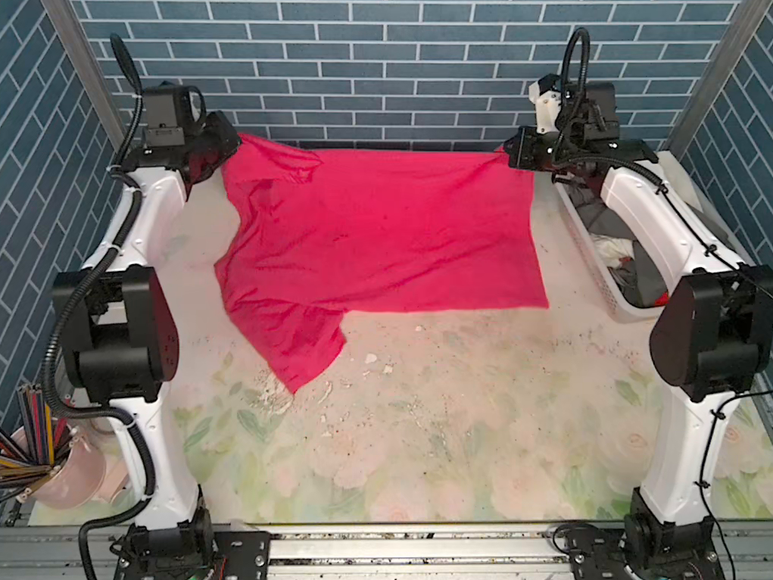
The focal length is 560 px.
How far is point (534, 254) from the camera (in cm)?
108.5
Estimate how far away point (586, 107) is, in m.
0.725
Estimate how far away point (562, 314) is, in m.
0.999
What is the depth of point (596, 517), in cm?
79.9
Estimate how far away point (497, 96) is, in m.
1.100
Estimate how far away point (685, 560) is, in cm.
69.2
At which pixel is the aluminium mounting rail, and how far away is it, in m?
(768, 561), 0.770 m
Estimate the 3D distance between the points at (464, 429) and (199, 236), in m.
0.613
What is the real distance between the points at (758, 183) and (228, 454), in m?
1.003
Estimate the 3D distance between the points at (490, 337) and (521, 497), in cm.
25.9
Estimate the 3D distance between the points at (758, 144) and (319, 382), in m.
0.868
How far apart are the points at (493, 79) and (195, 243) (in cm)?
66.9
